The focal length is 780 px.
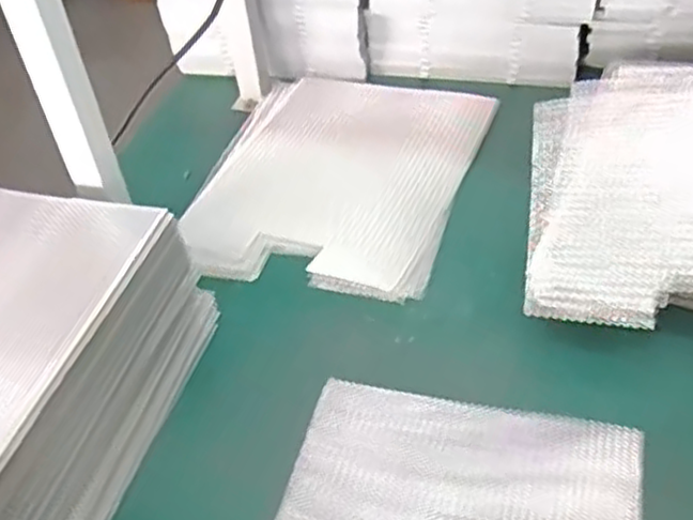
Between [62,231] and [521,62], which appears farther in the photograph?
[521,62]

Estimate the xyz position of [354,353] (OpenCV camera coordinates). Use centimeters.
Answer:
(0.7, 8.3, 68.8)

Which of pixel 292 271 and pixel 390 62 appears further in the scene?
pixel 390 62

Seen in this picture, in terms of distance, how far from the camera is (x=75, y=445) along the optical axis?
21.03 inches

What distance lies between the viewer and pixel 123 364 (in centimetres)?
58.2

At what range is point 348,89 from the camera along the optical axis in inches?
38.20

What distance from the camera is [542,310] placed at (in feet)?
1.84

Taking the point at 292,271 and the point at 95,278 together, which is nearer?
the point at 95,278

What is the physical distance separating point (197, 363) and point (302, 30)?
18.00 inches

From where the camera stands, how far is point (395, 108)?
0.93m

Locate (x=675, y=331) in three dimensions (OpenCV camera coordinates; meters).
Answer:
(0.279, 0.060, 0.660)

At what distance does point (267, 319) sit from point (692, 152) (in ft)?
1.32

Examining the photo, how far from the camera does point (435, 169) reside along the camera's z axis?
2.714 ft

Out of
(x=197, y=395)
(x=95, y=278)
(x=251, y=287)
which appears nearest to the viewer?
(x=95, y=278)

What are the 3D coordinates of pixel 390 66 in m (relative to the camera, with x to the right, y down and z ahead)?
(0.056, -0.243, 0.979)

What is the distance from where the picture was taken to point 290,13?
0.93 m

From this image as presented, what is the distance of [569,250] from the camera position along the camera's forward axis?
24.09 inches

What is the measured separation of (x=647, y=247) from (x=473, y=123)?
12.86 inches

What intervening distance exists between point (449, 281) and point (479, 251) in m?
0.05

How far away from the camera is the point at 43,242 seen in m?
0.62

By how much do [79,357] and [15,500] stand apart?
98mm

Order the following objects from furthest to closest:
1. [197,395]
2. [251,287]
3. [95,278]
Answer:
[251,287], [197,395], [95,278]

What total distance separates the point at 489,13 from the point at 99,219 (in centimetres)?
50.7
